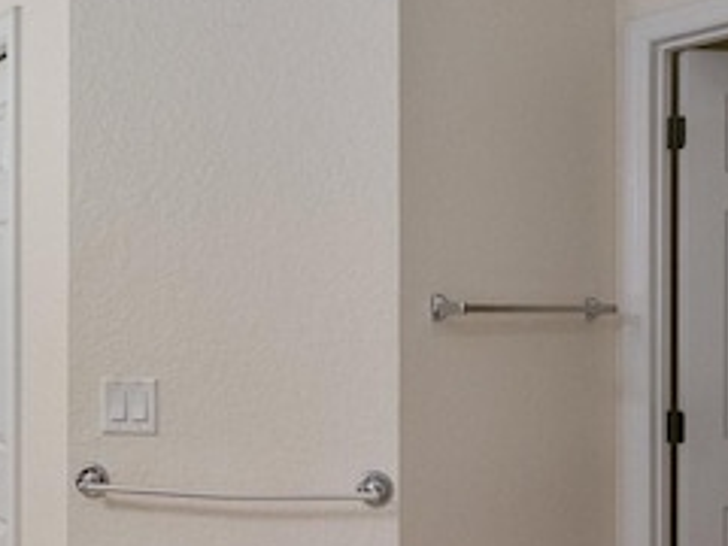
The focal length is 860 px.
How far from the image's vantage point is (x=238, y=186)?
1.75 meters

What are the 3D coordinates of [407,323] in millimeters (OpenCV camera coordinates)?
(77, 107, 1760)

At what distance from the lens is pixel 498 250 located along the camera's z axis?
6.55 ft

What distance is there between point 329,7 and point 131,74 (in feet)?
1.38

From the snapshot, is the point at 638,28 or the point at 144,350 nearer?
the point at 144,350

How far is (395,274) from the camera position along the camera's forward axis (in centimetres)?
174

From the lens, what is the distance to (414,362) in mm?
1764

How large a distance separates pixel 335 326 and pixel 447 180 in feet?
1.32

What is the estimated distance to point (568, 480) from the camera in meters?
2.14

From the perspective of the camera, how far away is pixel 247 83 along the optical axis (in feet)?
5.82

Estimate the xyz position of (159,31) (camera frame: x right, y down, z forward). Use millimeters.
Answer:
(-432, -491, 1773)

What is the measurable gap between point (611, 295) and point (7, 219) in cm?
154

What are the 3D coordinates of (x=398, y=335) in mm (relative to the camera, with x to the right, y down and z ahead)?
(58, 130, 1737)

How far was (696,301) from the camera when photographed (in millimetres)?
2353

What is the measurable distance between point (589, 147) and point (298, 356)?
987 millimetres

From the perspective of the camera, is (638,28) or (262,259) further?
(638,28)

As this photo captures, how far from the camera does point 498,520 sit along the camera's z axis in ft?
6.39

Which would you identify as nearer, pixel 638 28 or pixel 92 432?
pixel 92 432

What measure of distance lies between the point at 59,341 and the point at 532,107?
121 centimetres

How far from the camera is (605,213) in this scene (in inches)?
90.7

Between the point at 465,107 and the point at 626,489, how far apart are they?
3.51 feet
